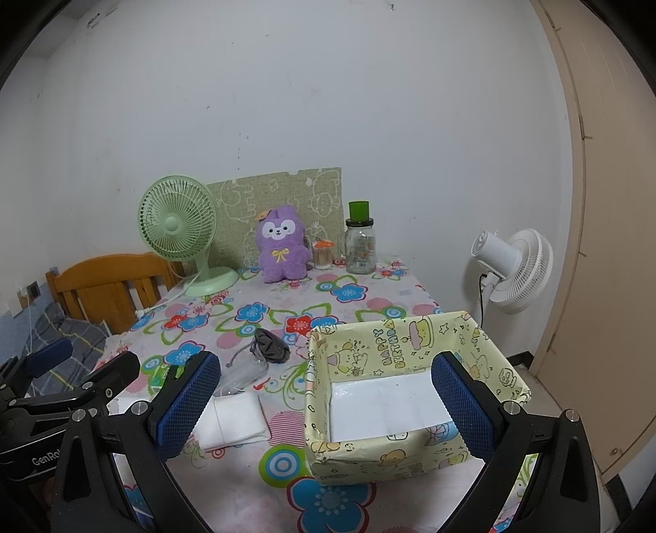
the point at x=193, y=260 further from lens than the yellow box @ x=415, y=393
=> Yes.
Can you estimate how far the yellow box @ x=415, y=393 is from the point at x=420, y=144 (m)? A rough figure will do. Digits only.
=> 0.71
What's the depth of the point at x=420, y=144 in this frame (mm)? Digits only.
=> 663
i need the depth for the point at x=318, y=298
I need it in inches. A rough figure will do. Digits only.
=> 22
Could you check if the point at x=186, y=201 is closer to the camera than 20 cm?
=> No.
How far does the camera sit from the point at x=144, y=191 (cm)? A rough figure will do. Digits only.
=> 67
